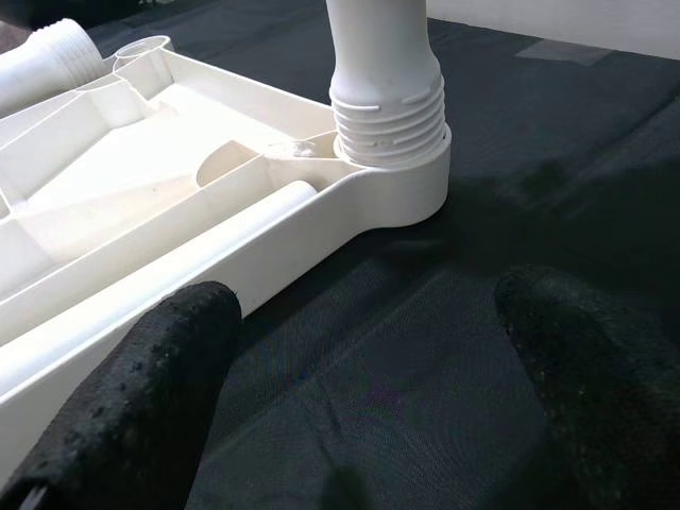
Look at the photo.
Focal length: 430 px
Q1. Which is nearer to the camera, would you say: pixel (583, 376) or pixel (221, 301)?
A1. pixel (583, 376)

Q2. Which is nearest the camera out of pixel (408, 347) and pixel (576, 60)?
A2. pixel (408, 347)

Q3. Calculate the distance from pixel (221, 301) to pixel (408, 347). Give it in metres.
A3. 0.11 m

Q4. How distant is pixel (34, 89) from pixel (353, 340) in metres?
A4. 0.37 m

